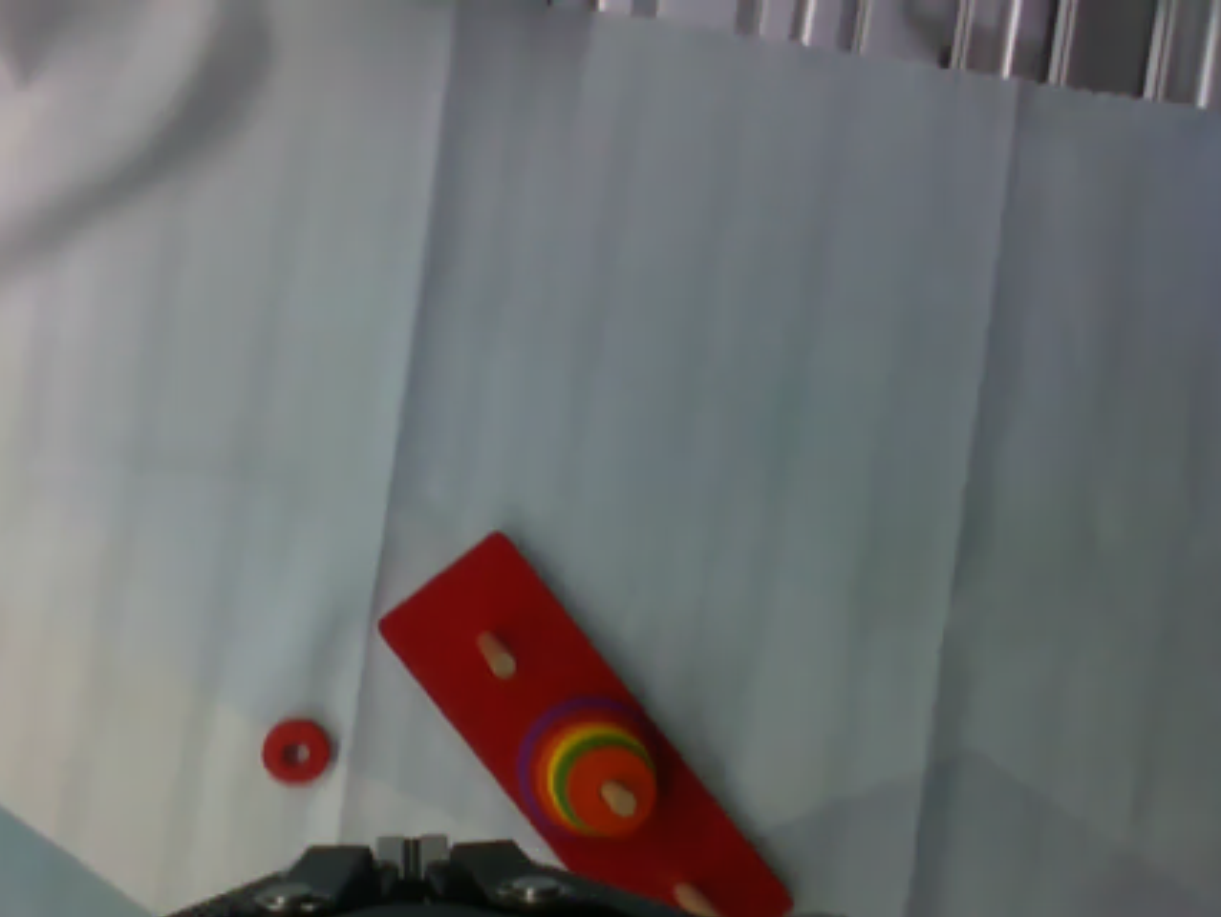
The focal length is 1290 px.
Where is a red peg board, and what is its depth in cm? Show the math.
Position in the image: (488, 597)
Endpoints: (438, 578), (680, 883)
Size in the image = √((680 - 438)² + (883 - 578)²) = 389 px
Actual size ≈ 14.3 cm
Depth = focal length · actual size / size in the image = 1290 · 14.3 / 389 = 47.4 cm
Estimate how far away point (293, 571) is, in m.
0.475
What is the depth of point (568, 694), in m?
0.469
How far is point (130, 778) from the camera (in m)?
0.470
